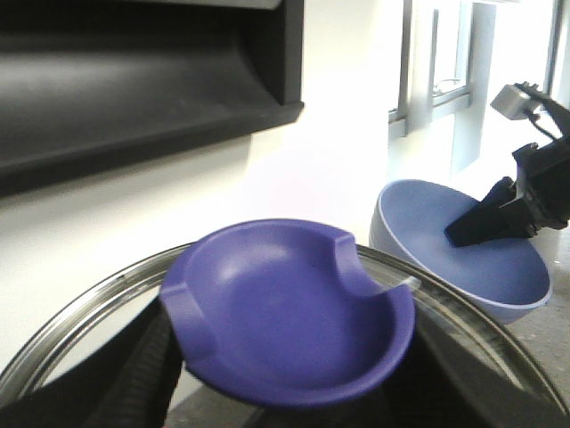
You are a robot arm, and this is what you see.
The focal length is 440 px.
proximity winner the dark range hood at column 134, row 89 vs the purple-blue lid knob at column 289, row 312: The purple-blue lid knob
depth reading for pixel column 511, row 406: 6.9 cm
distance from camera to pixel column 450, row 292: 17.4 cm
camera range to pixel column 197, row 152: 46.5 cm
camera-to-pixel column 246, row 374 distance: 9.3 cm
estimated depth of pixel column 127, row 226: 41.0 cm
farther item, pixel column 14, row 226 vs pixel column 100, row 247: Pixel column 100, row 247
